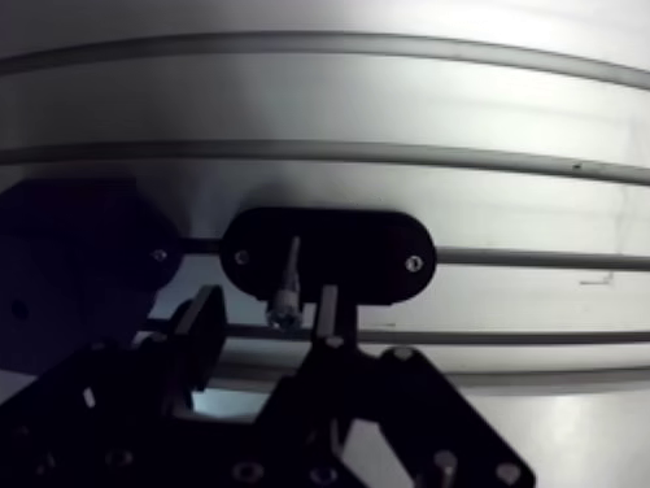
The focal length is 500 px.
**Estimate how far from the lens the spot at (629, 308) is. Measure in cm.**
Somewhere near 24.7 cm.

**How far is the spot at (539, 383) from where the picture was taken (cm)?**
That's 26.5 cm.

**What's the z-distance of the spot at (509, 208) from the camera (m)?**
About 0.229 m from the camera.

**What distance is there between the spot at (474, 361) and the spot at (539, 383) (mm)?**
About 44 mm apart.

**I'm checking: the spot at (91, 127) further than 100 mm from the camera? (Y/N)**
Y.

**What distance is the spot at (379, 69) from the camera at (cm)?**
The camera is 20.7 cm from the spot at (379, 69).

